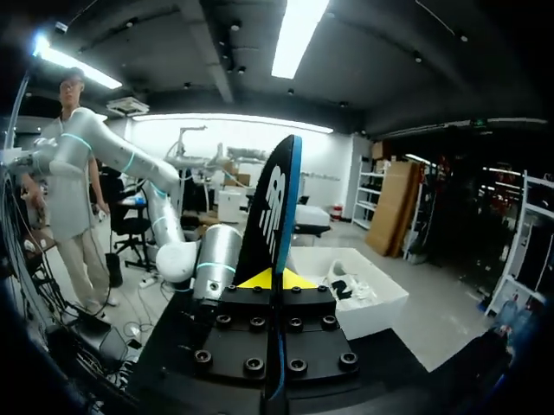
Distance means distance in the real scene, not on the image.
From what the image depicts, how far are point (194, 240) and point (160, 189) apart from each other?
185.5 cm

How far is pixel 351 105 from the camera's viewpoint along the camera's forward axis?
436.4 cm

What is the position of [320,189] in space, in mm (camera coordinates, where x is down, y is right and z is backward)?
(-389, 1161, -4949)

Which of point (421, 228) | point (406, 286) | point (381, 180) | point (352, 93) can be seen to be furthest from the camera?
point (381, 180)

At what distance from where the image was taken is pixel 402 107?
2.933 meters

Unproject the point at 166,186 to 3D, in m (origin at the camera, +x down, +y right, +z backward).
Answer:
(-0.065, -0.413, -0.586)

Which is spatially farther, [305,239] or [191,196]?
[191,196]

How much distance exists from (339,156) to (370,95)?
199.3 cm

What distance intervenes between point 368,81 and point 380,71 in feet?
1.767

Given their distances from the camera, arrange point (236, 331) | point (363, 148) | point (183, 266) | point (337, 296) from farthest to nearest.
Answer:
1. point (363, 148)
2. point (337, 296)
3. point (183, 266)
4. point (236, 331)

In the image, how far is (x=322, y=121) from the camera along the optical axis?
4706mm

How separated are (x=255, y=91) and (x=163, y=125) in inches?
115.06

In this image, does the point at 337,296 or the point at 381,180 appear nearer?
the point at 337,296

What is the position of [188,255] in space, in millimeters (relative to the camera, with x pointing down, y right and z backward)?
(116, -203, -366)

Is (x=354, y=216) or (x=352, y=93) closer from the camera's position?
(x=352, y=93)

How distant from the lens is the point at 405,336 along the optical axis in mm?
1006

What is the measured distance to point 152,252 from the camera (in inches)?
63.36

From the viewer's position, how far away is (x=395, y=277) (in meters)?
2.125

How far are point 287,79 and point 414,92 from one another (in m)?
2.860

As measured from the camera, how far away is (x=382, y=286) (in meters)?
0.481

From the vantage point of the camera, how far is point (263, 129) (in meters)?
4.661

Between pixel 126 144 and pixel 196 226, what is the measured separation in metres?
2.044

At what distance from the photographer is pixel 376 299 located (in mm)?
463
